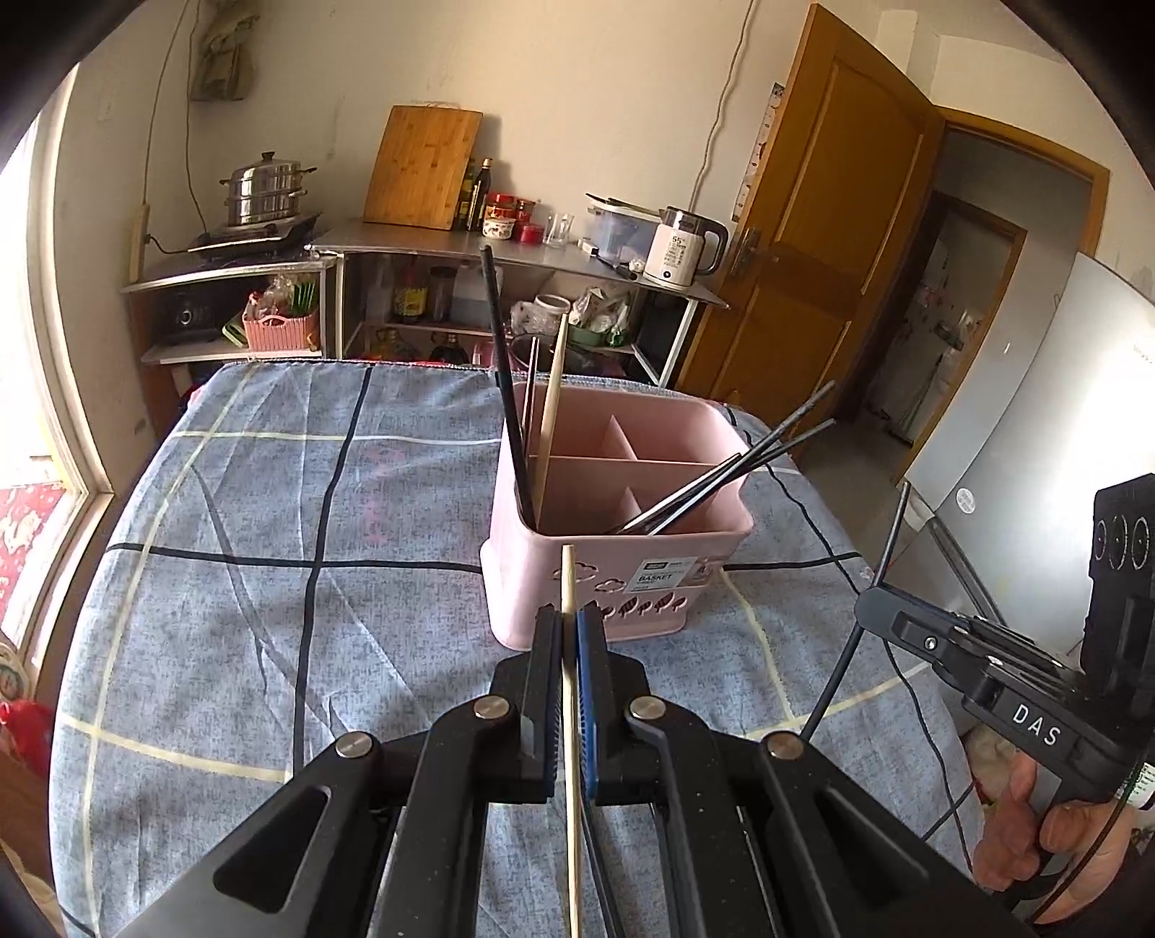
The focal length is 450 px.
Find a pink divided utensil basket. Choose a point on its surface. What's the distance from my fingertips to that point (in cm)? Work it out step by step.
Where the fingertips would meet: pixel (571, 620), depth ≈ 13.1 cm
Pink divided utensil basket: pixel (623, 451), depth ≈ 26.9 cm
Forward = object depth − fingertip depth = 26.9 − 13.1 = 13.8 cm
Right of the fingertips ≈ 3.1 cm
Down from the fingertips ≈ -6.8 cm
Straight-line distance = √(forward² + right² + down²) = √(13.8² + 3.1² + (-6.8)²) = 15.7 cm
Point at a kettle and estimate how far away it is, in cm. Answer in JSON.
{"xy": [676, 252], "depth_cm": 107.3}
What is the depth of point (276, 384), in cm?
41.4
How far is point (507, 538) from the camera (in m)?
0.251
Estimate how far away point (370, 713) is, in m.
0.218
